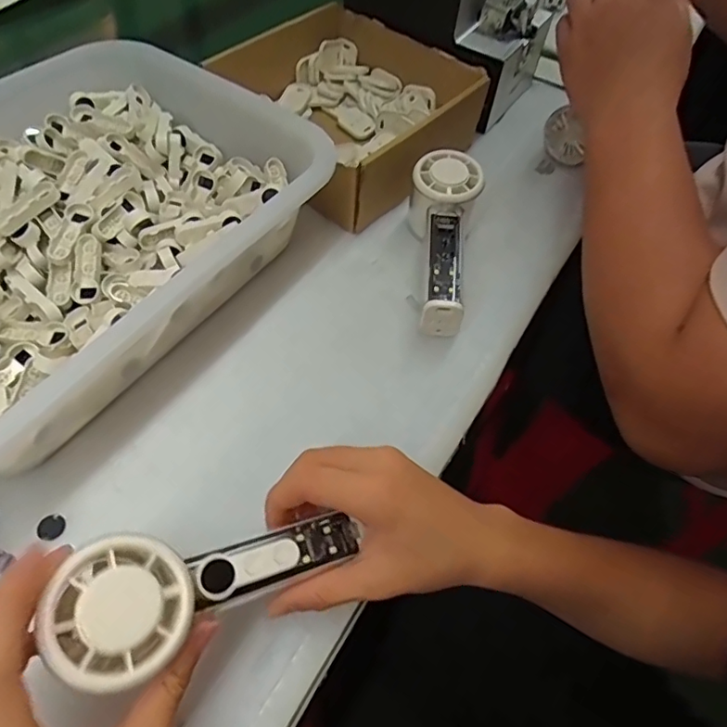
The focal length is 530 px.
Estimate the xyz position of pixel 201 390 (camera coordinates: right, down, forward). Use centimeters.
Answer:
(-11.5, 1.9, 37.8)

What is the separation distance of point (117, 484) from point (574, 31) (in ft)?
1.514

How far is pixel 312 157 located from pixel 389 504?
27.2 cm

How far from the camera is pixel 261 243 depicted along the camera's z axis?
41.0 centimetres

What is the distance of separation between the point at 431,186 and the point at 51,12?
2.036 ft

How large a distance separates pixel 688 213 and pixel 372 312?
0.749 ft

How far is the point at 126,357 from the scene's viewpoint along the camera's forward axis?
34.2 centimetres

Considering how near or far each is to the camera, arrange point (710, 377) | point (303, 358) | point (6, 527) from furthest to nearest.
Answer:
point (303, 358), point (6, 527), point (710, 377)

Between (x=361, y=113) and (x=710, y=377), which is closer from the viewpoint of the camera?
(x=710, y=377)

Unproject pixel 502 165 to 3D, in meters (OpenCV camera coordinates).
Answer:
(0.138, -0.197, 0.532)

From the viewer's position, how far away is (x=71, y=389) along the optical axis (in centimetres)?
32.0

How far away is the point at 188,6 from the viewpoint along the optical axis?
2.957 ft

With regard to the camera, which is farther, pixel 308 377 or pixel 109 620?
pixel 308 377

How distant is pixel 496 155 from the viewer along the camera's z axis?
0.528 meters

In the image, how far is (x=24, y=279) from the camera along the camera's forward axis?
0.364m

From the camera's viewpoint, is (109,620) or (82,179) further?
(82,179)

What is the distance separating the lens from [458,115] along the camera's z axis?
50.4 centimetres

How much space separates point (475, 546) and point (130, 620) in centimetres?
16.6

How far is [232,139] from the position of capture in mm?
448

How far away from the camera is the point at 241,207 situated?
40.2 centimetres

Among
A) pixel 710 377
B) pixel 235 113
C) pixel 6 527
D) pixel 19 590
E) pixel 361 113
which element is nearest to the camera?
pixel 19 590

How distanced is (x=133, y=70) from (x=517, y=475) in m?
0.832

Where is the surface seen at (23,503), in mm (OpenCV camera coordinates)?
(-207, 85, 324)
